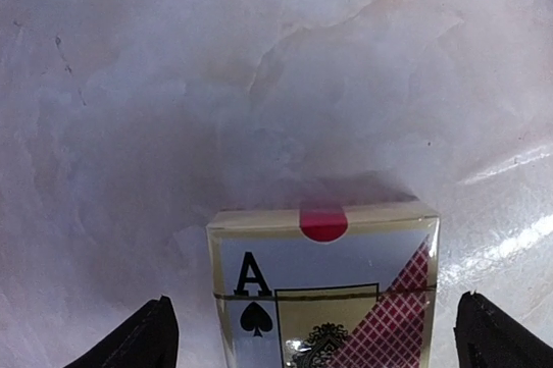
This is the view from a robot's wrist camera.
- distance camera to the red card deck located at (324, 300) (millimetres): 94
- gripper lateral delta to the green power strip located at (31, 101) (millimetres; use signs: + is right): Not in view.
